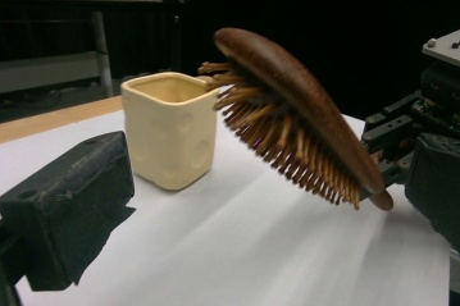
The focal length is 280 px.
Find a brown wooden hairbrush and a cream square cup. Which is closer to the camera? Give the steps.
Brown wooden hairbrush: pixel (332, 165), depth: about 16.3 cm
Cream square cup: pixel (171, 117), depth: about 26.1 cm
Depths: 16.3 < 26.1
Answer: brown wooden hairbrush
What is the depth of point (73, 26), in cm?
160.8
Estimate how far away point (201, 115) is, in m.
0.289
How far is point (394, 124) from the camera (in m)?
0.239
